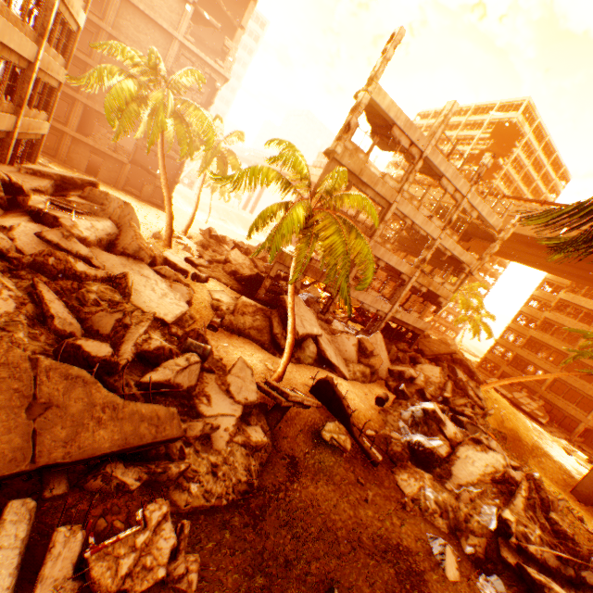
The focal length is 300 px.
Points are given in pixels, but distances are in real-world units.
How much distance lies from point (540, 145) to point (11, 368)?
76.2m

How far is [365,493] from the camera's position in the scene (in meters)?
9.19

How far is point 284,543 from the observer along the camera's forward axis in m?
6.80

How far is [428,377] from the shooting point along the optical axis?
771 inches

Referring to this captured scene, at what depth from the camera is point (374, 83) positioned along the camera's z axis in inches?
555

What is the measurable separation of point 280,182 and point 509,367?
1784 inches

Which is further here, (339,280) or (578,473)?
(578,473)

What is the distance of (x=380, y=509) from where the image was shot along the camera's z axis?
8844 millimetres

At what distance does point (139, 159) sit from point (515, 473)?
46233mm

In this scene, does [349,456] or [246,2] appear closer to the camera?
[349,456]

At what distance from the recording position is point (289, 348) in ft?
39.0

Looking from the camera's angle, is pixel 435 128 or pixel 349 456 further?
pixel 435 128

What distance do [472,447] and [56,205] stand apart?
1887 cm

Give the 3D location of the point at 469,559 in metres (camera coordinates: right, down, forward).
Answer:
(5.04, 7.67, 8.66)

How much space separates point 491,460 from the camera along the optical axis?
39.0ft

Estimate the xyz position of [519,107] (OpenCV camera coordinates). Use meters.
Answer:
(37.55, -31.78, 49.97)

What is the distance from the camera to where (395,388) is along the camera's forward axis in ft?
57.0

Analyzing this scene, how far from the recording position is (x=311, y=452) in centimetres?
965

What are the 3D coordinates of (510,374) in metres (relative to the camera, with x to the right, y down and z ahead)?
(29.40, 10.78, 40.81)

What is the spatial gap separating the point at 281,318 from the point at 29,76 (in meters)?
15.3

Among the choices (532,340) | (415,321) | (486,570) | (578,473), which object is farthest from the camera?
(532,340)

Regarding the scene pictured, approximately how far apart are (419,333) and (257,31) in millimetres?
79147

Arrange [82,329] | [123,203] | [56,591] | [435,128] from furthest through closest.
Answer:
[435,128] > [123,203] > [82,329] > [56,591]
